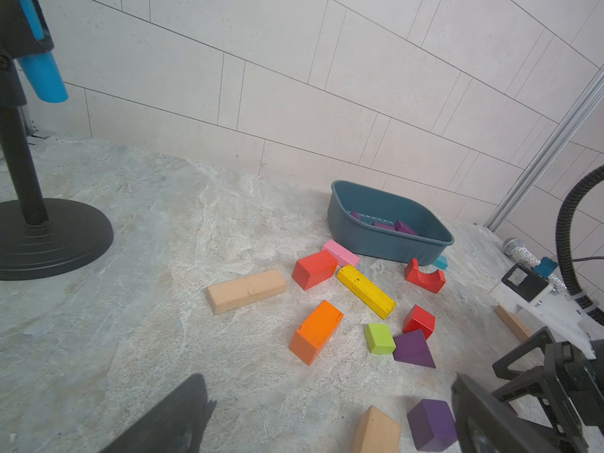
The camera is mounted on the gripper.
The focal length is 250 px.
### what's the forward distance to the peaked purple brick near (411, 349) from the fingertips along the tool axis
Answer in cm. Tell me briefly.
Around 16.1 centimeters to go.

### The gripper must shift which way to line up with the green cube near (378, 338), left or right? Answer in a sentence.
The answer is right.

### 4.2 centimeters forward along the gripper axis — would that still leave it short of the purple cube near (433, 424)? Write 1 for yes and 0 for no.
1

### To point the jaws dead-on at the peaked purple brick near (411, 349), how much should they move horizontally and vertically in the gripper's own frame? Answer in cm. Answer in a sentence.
Go 10.0 centimeters to the right and 17.7 centimeters down.

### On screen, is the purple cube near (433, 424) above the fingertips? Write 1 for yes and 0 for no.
0.

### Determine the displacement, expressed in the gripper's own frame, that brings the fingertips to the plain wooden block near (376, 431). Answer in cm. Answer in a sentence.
In the gripper's frame, the offset from the fingertips to the plain wooden block near (376, 431) is 3.9 centimeters to the right, 15.4 centimeters down and 6.1 centimeters forward.

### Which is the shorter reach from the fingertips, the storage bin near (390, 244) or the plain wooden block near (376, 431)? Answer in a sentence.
That's the plain wooden block.

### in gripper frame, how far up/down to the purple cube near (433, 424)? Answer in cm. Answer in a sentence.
The TCP, moving up or down in the gripper's frame to center on the purple cube near (433, 424), needs to go 16.9 centimeters down.

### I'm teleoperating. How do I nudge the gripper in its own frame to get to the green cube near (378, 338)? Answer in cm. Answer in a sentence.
In the end effector's own frame, reaching the green cube near (378, 338) takes a move of 5.8 centimeters to the right, 16.2 centimeters down and 16.4 centimeters forward.

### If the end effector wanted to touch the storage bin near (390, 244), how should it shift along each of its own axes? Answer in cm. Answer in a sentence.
The hand-frame displacement from the fingertips to the storage bin near (390, 244) is 10.8 centimeters to the right, 14.2 centimeters down and 35.1 centimeters forward.

